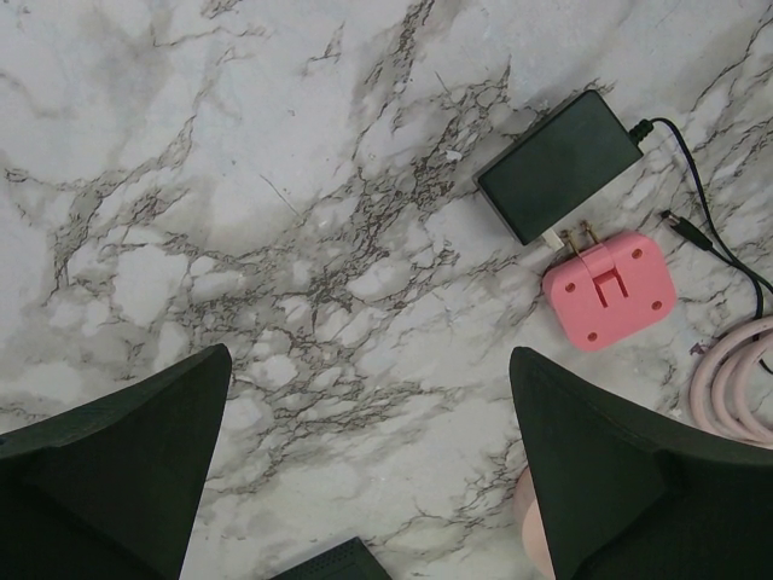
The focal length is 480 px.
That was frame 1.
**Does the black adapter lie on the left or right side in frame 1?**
right

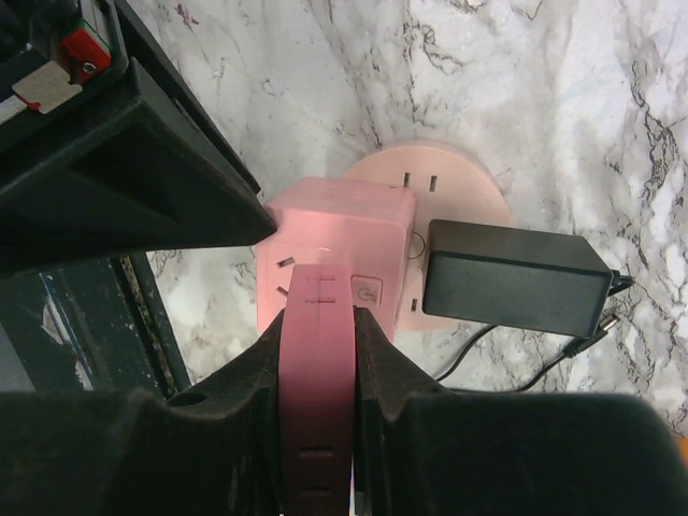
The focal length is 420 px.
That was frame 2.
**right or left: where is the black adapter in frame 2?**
right

